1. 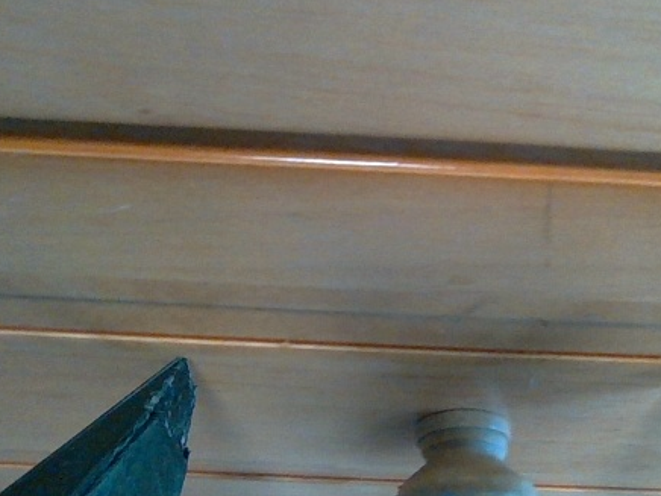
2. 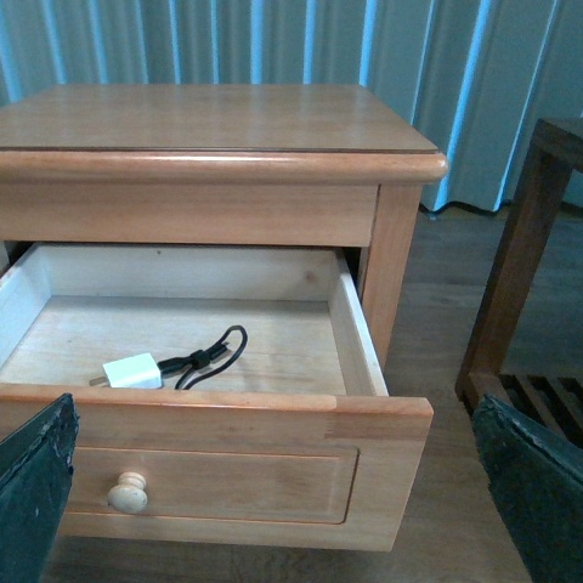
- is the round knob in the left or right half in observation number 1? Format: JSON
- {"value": "right"}
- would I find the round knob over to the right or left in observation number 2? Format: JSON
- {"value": "left"}
